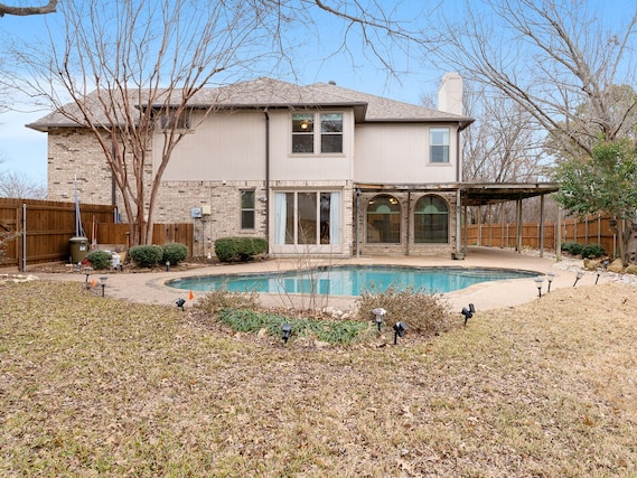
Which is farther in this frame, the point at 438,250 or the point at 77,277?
the point at 438,250

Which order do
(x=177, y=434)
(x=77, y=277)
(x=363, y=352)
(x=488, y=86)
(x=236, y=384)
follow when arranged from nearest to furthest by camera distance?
(x=177, y=434) → (x=236, y=384) → (x=363, y=352) → (x=77, y=277) → (x=488, y=86)

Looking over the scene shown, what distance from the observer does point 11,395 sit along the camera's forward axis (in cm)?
338

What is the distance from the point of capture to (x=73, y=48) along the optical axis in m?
12.2

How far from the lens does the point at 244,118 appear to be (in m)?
15.3

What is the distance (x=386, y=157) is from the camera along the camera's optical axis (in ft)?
54.8

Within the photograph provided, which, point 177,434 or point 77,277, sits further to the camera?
point 77,277

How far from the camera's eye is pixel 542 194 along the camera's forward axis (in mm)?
15936

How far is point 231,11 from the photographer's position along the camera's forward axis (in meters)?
4.41

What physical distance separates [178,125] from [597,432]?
49.0ft

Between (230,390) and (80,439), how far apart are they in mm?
1096

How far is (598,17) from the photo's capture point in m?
13.2

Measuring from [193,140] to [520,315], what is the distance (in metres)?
12.5

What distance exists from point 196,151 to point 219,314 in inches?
429

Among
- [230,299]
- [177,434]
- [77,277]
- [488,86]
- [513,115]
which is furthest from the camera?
[513,115]

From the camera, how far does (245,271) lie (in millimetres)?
11618

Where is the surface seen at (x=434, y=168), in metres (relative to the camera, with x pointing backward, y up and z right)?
(-16.58, 2.58, 4.25)

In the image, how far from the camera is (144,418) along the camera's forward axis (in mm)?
3072

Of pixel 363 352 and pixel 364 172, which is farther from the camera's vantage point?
pixel 364 172

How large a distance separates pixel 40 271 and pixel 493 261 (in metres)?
13.1

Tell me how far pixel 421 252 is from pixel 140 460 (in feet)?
50.6

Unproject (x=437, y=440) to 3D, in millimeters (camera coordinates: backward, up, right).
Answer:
(-2854, -1267, 746)

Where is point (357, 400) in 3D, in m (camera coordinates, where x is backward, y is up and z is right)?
(-3.42, -1.21, 0.30)
